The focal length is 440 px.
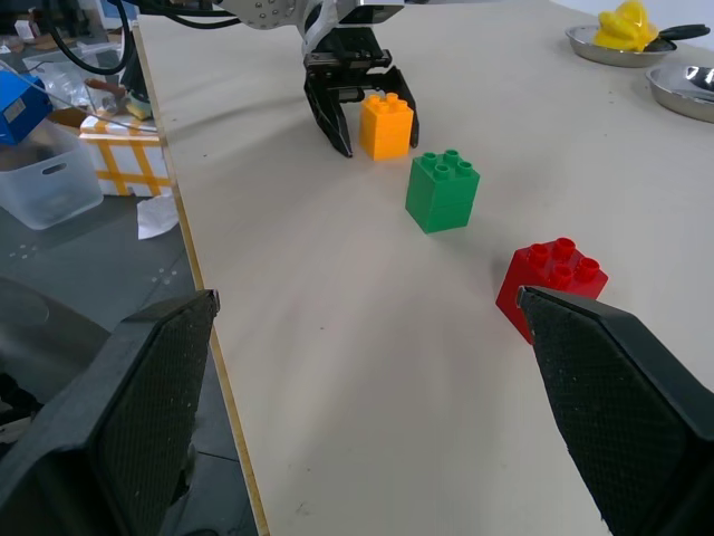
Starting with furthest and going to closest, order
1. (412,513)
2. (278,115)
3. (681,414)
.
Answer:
(278,115), (412,513), (681,414)

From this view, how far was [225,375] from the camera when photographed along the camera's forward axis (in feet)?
0.658

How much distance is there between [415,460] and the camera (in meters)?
0.172

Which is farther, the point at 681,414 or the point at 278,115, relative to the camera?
the point at 278,115

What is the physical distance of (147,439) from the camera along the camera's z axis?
6.6 cm

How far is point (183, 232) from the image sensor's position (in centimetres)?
27.4

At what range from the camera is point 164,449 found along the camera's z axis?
0.236 feet

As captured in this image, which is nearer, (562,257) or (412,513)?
(412,513)

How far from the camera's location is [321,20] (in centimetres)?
33.6

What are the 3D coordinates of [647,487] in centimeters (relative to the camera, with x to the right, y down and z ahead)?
(4.3, 3.2, 6.2)

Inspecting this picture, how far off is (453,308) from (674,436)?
0.177 m

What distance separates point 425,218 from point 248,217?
0.116 m

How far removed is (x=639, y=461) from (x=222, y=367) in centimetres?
17.4

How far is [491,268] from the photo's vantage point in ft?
0.852

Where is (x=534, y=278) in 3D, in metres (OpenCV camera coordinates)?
(0.089, 0.006, 0.210)

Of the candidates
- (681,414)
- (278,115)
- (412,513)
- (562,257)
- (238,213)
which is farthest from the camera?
(278,115)

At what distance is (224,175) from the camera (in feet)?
1.072

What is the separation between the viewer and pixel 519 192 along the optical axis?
323mm

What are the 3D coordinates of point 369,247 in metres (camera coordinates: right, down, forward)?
(0.012, -0.011, 0.272)

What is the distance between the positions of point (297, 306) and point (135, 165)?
1.451 metres

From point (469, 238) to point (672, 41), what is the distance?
0.576 metres

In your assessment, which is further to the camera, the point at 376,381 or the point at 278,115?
the point at 278,115
